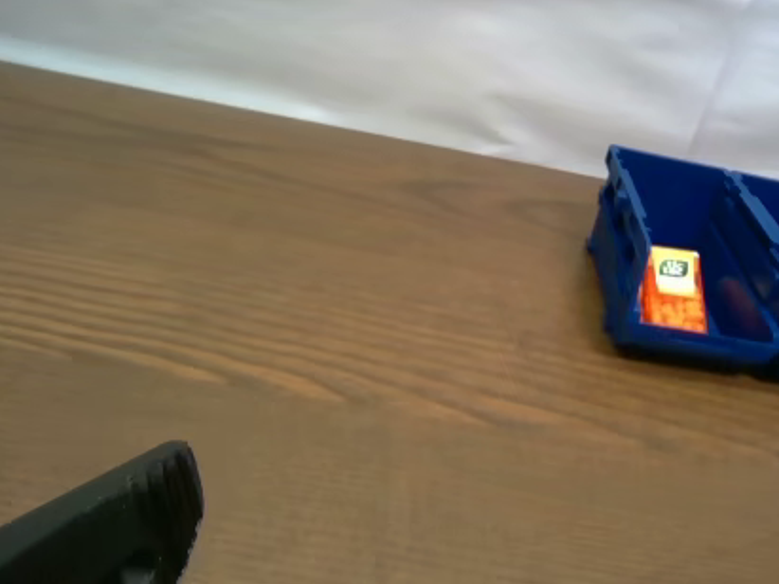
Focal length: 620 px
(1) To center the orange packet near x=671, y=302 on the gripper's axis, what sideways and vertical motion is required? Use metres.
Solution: 0.101 m right, 0.122 m down
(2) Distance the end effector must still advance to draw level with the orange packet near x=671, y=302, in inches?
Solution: 10.6 in
